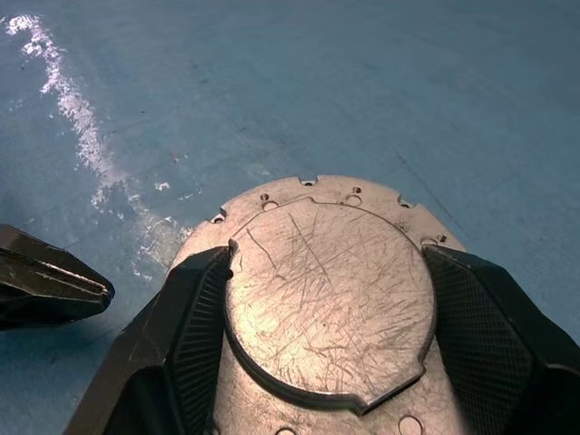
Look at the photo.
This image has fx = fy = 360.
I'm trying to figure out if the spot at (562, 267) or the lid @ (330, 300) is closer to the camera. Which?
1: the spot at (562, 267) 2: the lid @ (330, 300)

2

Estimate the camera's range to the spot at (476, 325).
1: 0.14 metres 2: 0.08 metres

2

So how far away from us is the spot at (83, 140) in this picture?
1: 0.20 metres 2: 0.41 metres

1

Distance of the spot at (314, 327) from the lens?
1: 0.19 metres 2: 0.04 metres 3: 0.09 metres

3

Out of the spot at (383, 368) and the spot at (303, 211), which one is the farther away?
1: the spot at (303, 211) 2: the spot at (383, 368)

1

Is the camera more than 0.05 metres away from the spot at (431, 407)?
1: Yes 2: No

1

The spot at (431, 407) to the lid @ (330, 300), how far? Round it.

0.03 metres

